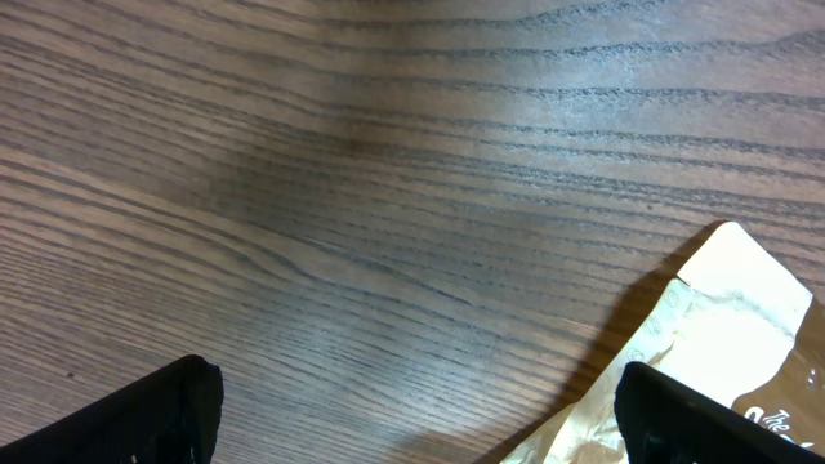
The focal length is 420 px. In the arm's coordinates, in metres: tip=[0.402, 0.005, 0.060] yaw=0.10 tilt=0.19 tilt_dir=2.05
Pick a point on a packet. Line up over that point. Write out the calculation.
Packet: pixel (714, 335)
Going straight down, the gripper lands at: (424, 274)
Gap right in the image ≈ 0.109 m
Gap up in the image ≈ -0.021 m
Image right, in the arm's axes = (cos(yaw), sin(yaw)) = (cos(0.10), sin(0.10)) = (0.995, 0.100)
Image up, in the arm's axes = (-sin(yaw), cos(yaw)) = (-0.100, 0.995)
Move = gap right × image right + gap up × image up = 0.109 × (0.995, 0.100) + (-0.021) × (-0.100, 0.995) = (0.111, -0.010) m
Target = tip + move = (0.402, 0.005) + (0.111, -0.010) = (0.513, -0.005) m
Distance to move = √(0.111² + (-0.010)²) = 0.111 m
Lined up before the move (within 0.02 m)? 0.111 ≥ 0.02, so no
